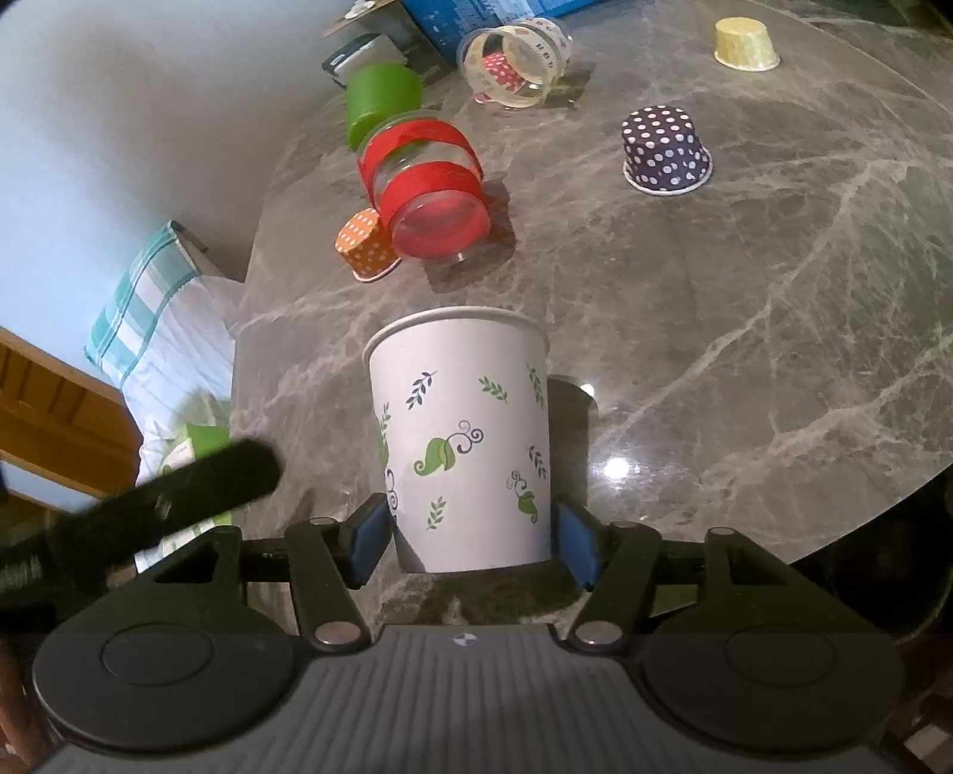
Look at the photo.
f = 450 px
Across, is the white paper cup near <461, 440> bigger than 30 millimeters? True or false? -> True.
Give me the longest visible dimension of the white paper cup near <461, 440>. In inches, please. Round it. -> Somewhere around 3 inches.
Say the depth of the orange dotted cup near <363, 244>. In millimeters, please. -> Roughly 258 millimeters.
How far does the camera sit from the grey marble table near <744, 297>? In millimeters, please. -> Around 154 millimeters.
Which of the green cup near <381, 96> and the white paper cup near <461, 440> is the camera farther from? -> The green cup.
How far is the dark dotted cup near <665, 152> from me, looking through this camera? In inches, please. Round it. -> I'd say 7 inches.
